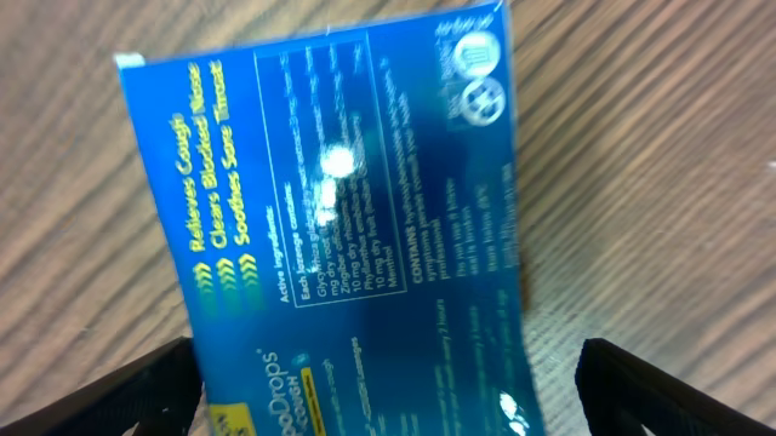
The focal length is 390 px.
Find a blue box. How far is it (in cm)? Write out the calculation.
Location: (327, 139)
Opposite edges: (169, 247), (515, 219)
Apparent size = √((515 − 169)² + (247 − 219)²) = 347 px
Real size ≈ 7.3 cm
Distance from the camera = focal length × real size ÷ apparent size = 390 × 7.3 ÷ 347 = 8.2 cm
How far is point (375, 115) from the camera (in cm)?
8.0
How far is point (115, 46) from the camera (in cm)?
10.8
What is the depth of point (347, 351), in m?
0.085
